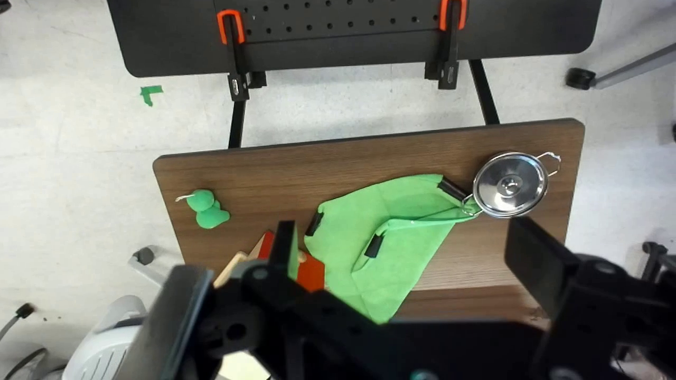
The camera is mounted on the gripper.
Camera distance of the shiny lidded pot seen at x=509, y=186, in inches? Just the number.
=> 21.0
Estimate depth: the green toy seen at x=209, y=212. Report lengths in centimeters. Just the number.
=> 57.1
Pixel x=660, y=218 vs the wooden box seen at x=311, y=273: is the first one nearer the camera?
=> Nope
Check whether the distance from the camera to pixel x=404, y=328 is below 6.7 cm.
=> Nope
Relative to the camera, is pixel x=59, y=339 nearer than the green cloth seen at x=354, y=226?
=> Nope
